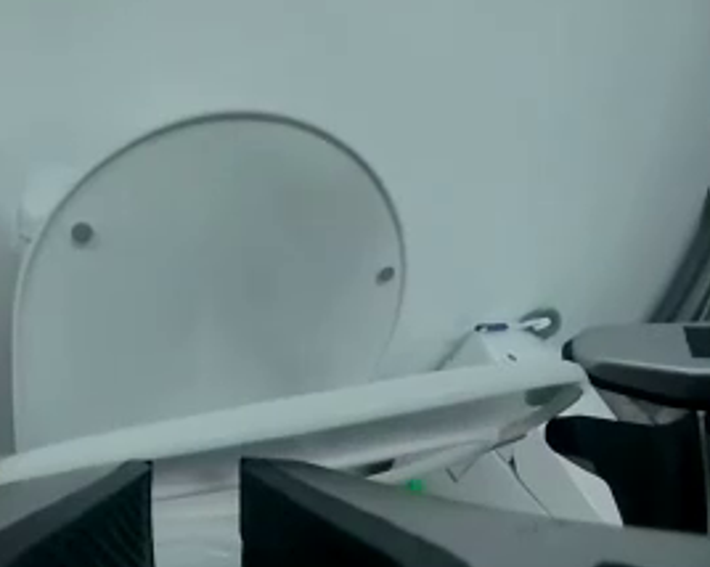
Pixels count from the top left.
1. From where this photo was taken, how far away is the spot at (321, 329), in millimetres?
about 382 millimetres
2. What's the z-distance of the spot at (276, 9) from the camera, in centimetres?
about 41.7 centimetres
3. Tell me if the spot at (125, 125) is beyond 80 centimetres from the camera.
no
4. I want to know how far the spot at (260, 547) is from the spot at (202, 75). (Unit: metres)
about 0.467 metres
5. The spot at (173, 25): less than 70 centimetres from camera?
yes
